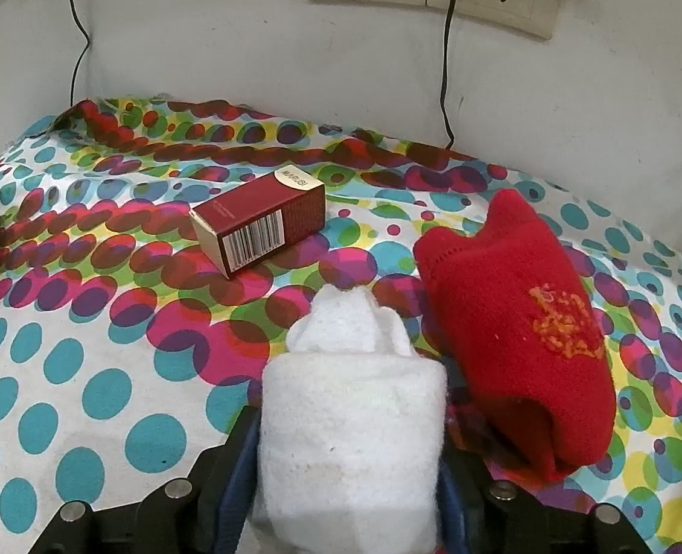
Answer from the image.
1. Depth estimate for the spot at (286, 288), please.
About 0.167 metres
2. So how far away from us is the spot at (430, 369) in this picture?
About 0.088 metres
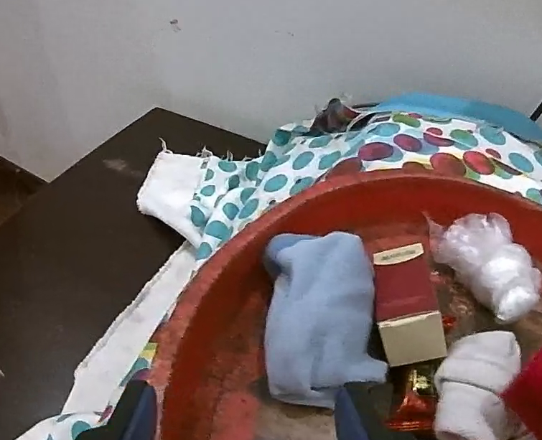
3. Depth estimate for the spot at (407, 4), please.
About 0.387 metres
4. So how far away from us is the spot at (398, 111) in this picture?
About 0.371 metres
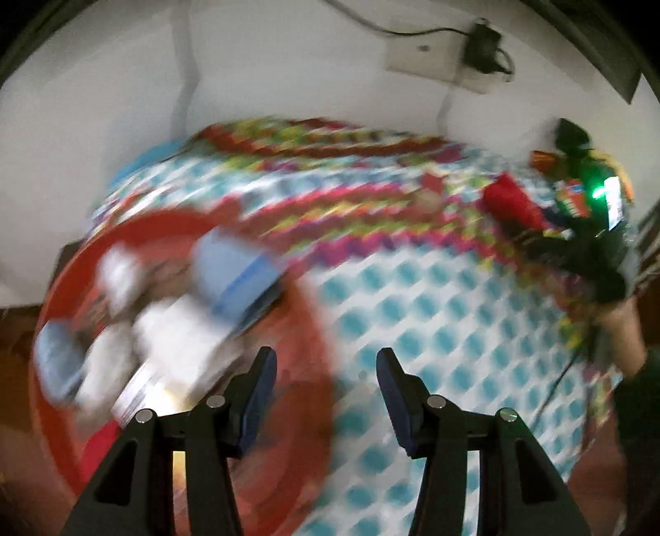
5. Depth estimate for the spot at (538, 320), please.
About 0.211 metres
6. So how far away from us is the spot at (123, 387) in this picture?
About 0.135 metres
